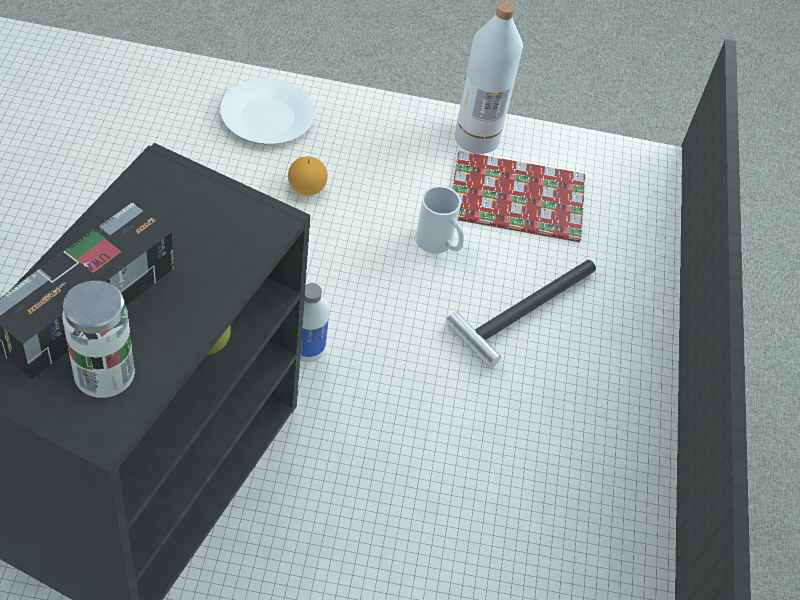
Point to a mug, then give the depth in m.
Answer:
(439, 221), 2.019 m

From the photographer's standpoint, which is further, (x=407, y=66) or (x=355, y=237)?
(x=407, y=66)

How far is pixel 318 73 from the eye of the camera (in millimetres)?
3324

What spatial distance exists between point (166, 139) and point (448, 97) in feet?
4.256

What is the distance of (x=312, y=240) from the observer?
207.5cm

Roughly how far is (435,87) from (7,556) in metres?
2.054

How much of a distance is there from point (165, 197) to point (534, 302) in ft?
2.439

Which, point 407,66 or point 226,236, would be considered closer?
point 226,236

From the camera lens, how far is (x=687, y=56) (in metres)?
3.543

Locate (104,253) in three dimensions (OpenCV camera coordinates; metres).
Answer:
(-0.335, -0.053, 1.350)

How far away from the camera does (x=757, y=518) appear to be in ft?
8.539

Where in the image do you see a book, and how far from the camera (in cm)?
[520,196], 217.9 cm

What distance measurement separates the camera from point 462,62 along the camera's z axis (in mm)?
3418

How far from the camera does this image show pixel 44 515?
57.01 inches

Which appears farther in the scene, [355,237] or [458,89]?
[458,89]

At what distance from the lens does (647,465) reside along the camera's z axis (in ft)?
6.126

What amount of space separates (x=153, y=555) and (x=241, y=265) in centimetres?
39.6

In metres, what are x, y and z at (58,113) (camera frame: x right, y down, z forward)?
(-0.630, -0.344, 2.196)

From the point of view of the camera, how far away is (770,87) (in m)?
3.497
